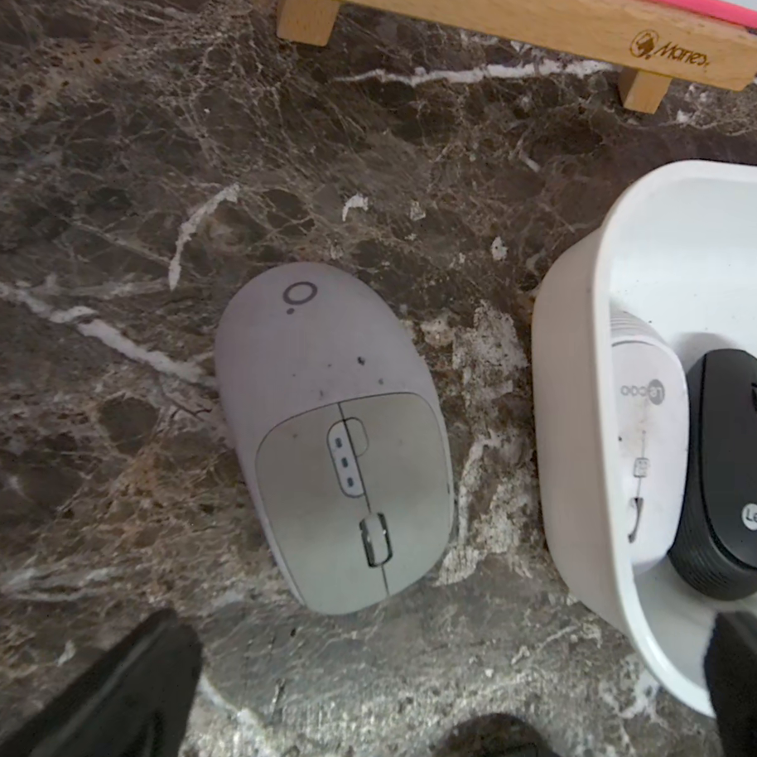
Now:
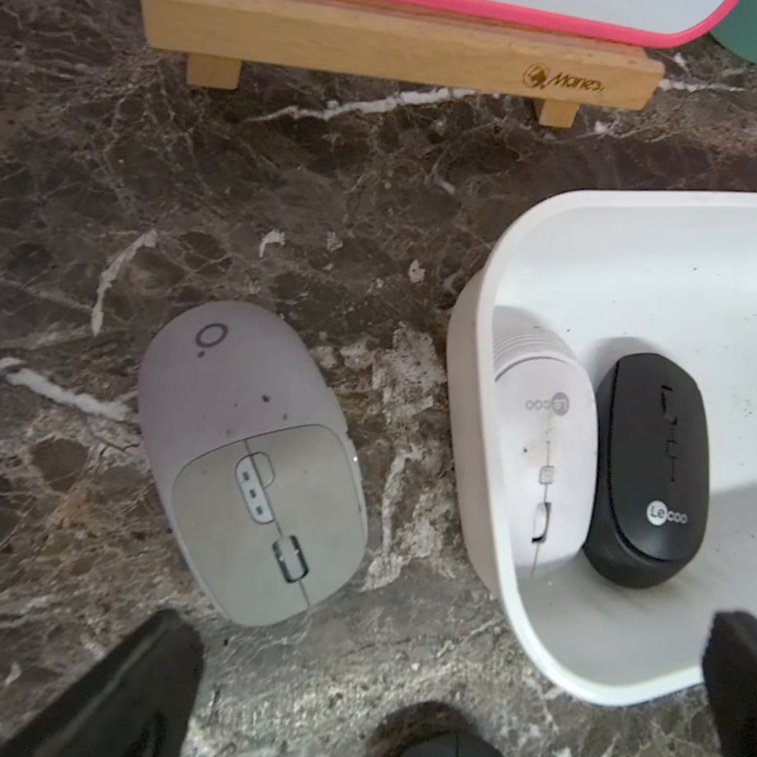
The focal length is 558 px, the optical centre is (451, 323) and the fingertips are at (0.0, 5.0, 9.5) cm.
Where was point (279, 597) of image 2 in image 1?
[360, 583]
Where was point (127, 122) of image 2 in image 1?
[215, 72]
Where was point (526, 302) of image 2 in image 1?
[609, 289]
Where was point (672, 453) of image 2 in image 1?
out of view
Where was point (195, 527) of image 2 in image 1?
[279, 497]
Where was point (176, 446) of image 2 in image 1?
[263, 407]
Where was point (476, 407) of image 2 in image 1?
[588, 379]
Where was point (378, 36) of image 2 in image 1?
out of view
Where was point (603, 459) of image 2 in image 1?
[693, 456]
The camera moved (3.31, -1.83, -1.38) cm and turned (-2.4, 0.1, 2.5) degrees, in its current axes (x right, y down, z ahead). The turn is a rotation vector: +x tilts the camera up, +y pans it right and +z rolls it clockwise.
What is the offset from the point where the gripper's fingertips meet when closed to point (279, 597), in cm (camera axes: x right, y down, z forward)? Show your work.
Same point in image 1: (360, 583)
Lens distortion: small
With the camera's turn undone = (360, 583) rotated by (2.4, -0.1, -2.5) degrees = (371, 559)
Parallax in x = 371 - 279 = 92 px
Pixels from centre = 371 - 451 = -80 px
Depth = (focal length * move right - pixels from centre * move ahead) / parallax = (558 * 3.31 - (-80) * (-1.38)) / 92 = (1846.98 - 110.4) / 92 = 1736.58 / 92 = 18.9 cm
Right of the camera: about -5.8 cm
Down from the camera: about 8.7 cm
From the fingertips = (right, down, depth) - fingertips = (-5.8, 8.7, 18.9) - (0.0, 5.0, 9.5) = (-5.8, 3.7, 9.4) cm
Between the fingers? no
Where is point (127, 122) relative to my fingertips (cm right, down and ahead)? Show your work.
Same point in image 1: (215, 72)
Lens distortion: small
With the camera's turn undone = (215, 72) rotated by (2.4, -0.1, -2.5) degrees = (198, 54)
Parallax in x = 198 - 127 = 71 px
Pixels from centre = 198 - 451 = -253 px
Depth = (focal length * move right - pixels from centre * move ahead) / parallax = (558 * 3.31 - (-253) * (-1.38)) / 71 = (1846.98 - 349.14) / 71 = 1497.84 / 71 = 21.1 cm
Right of the camera: about -12.2 cm
Down from the camera: about -7.1 cm
From the fingertips = (right, down, depth) - fingertips = (-12.2, -7.1, 21.1) - (0.0, 5.0, 9.5) = (-12.2, -12.1, 11.6) cm
Between the fingers? no
